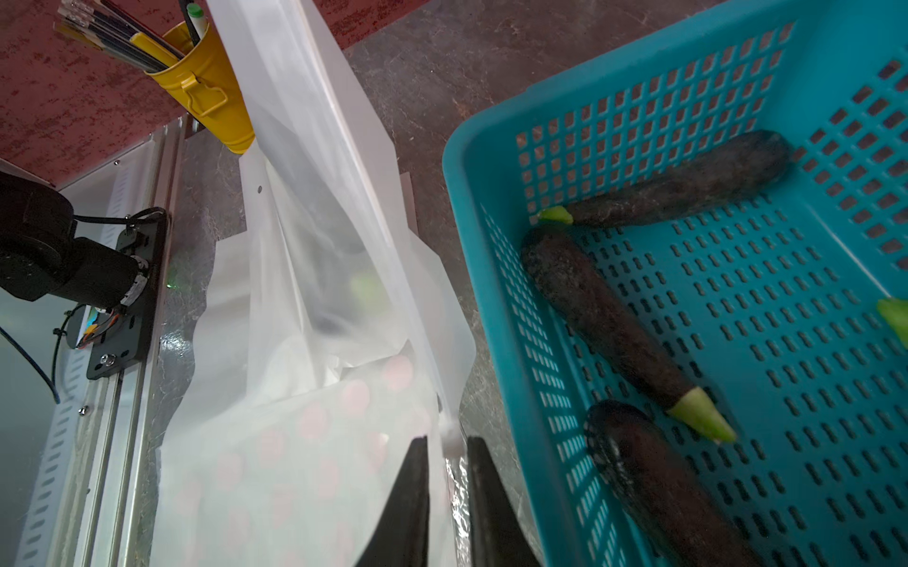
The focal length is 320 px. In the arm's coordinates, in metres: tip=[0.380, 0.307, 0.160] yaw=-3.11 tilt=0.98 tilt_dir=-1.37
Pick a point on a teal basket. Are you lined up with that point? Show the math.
Teal basket: pixel (755, 284)
Going straight down, the gripper lands at: (501, 460)
Offset right in the picture ≈ 0.177 m
Offset up in the picture ≈ 0.097 m
Picture right, in the arm's axes = (cos(yaw), sin(yaw)) = (cos(-3.11), sin(-3.11)) = (-1.000, -0.032)
Picture up, in the arm's axes = (-sin(yaw), cos(yaw)) = (0.032, -1.000)
Move = offset right × picture right + offset up × picture up = 0.177 × (-1.000, -0.032) + 0.097 × (0.032, -1.000) = (-0.174, -0.103) m
Target = tip + move = (0.380, 0.307) + (-0.174, -0.103) = (0.206, 0.204) m
Distance to move = √((-0.174)² + (-0.103)²) = 0.202 m
Lined up (within 0.02 m)? 0.202 ≥ 0.02, so no
